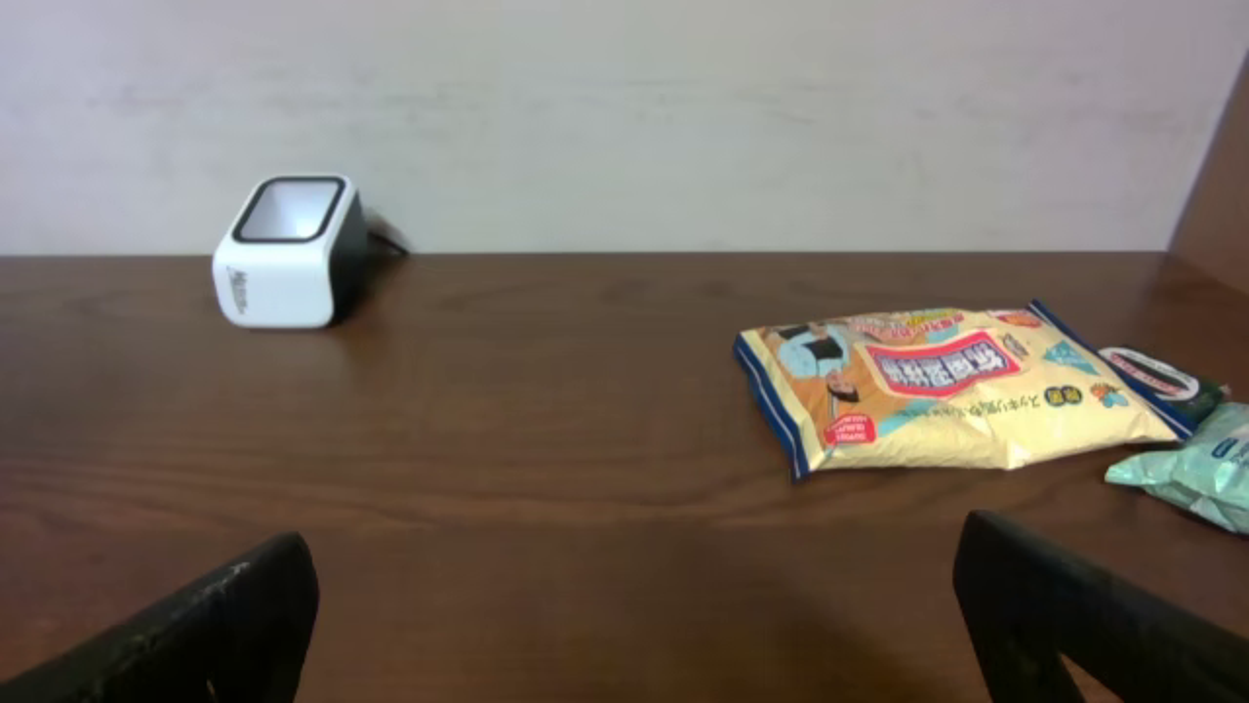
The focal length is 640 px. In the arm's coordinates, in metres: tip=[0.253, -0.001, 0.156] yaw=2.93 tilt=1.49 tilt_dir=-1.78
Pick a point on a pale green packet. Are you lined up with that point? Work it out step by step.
Pale green packet: at (1195, 477)
Going straight down, the gripper lands: below the picture
Offset right in the picture ≈ 0.289 m
Offset up in the picture ≈ 0.182 m
Picture right, in the arm's axes = (cos(yaw), sin(yaw)) = (cos(2.93), sin(2.93)) = (-0.978, 0.210)
Picture up, in the arm's axes = (-sin(yaw), cos(yaw)) = (-0.210, -0.978)
Move = offset right · picture right + offset up · picture up = 0.289 · (-0.978, 0.210) + 0.182 · (-0.210, -0.978) = (-0.321, -0.117) m
Target = tip + move = (0.253, -0.001) + (-0.321, -0.117) = (-0.068, -0.118) m
Distance to move = √((-0.321)² + (-0.117)²) = 0.342 m
Lined up (within 0.02 m)? 0.342 ≥ 0.02, so no
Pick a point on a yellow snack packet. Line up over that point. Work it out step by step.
Yellow snack packet: at (943, 387)
Going straight down, the gripper lands: below the picture
Offset right in the picture ≈ 0.185 m
Offset up in the picture ≈ 0.243 m
Picture right, in the arm's axes = (cos(yaw), sin(yaw)) = (cos(2.93), sin(2.93)) = (-0.978, 0.210)
Picture up, in the arm's axes = (-sin(yaw), cos(yaw)) = (-0.210, -0.978)
Move = offset right · picture right + offset up · picture up = 0.185 · (-0.978, 0.210) + 0.243 · (-0.210, -0.978) = (-0.232, -0.199) m
Target = tip + move = (0.253, -0.001) + (-0.232, -0.199) = (0.021, -0.200) m
Distance to move = √((-0.232)² + (-0.199)²) = 0.306 m
Lined up before the move (within 0.02 m)? 0.306 ≥ 0.02, so no
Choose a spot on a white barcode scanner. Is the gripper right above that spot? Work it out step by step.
White barcode scanner: at (293, 252)
Going straight down, the gripper lands: below the picture
Offset right in the picture ≈ -0.240 m
Offset up in the picture ≈ 0.363 m
Picture right, in the arm's axes = (cos(yaw), sin(yaw)) = (cos(2.93), sin(2.93)) = (-0.978, 0.210)
Picture up, in the arm's axes = (-sin(yaw), cos(yaw)) = (-0.210, -0.978)
Move = offset right · picture right + offset up · picture up = -0.240 · (-0.978, 0.210) + 0.363 · (-0.210, -0.978) = (0.158, -0.405) m
Target = tip + move = (0.253, -0.001) + (0.158, -0.405) = (0.411, -0.406) m
Distance to move = √(0.158² + (-0.405)²) = 0.435 m
Lined up (within 0.02 m)? 0.435 ≥ 0.02, so no
